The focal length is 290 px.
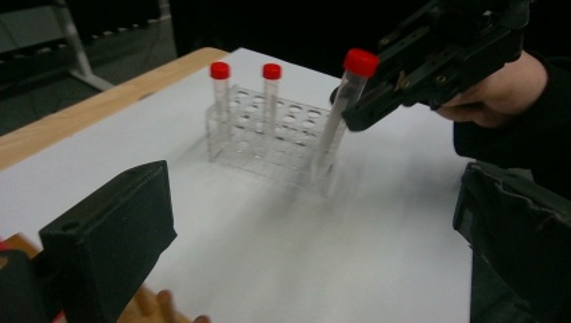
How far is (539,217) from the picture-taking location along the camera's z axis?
0.062 metres

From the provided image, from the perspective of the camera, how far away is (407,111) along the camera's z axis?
1.700 ft

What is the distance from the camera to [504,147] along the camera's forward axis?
27.6 centimetres

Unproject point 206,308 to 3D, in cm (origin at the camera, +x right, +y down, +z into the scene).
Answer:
(-6.6, 12.4, 24.5)

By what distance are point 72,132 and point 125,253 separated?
45.5 cm

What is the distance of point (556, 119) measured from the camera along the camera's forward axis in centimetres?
24.8

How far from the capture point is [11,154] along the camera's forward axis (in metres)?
0.380

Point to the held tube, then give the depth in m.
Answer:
(337, 115), 0.224 m

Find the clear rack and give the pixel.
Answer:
(270, 141)

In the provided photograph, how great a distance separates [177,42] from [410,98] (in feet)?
5.084

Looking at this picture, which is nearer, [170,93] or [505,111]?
[505,111]

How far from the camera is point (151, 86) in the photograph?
53.8 centimetres

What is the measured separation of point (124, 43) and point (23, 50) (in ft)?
1.851

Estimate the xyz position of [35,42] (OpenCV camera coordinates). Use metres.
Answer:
(-1.224, -0.587, 1.423)

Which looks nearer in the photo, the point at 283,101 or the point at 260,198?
the point at 260,198

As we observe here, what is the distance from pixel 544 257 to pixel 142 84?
60.2cm

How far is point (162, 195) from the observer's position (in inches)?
3.23

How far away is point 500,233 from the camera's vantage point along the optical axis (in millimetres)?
72

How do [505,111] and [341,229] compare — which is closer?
[505,111]
